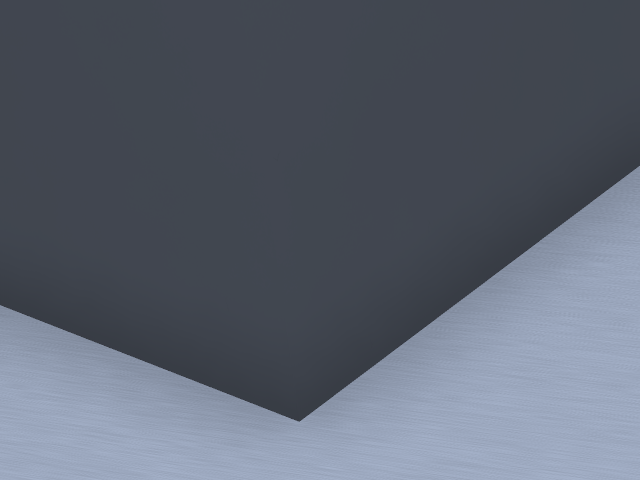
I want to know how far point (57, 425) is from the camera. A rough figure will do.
~22 inches
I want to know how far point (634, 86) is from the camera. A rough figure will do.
~26 inches
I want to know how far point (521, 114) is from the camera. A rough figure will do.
~24 inches
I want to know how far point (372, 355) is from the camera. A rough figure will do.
~22 inches
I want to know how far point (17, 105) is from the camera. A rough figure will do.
~22 inches
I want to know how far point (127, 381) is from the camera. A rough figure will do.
~23 inches
